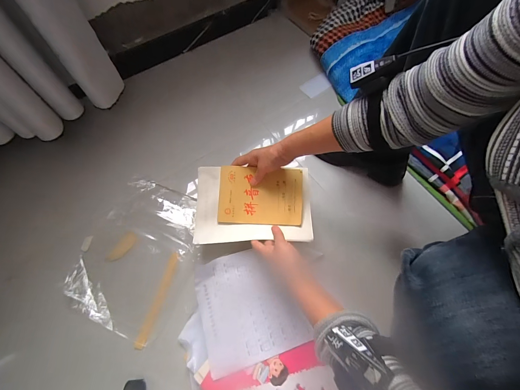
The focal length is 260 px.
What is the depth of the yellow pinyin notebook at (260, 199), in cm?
58.1
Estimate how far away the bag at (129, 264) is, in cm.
61.0
